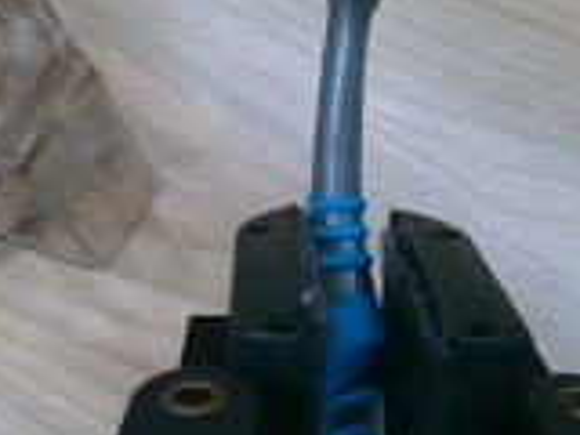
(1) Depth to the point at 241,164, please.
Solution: That's 19.2 cm.
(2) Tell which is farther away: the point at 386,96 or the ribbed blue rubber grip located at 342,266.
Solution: It would be the point at 386,96.
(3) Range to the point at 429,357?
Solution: The depth is 8.1 cm.
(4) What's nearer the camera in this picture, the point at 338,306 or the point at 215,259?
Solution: The point at 338,306 is closest.
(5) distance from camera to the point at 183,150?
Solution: About 19.5 cm.
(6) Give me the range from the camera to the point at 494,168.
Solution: It's 18.5 cm away.
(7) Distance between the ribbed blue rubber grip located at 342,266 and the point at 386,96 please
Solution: That's roughly 10.3 cm.
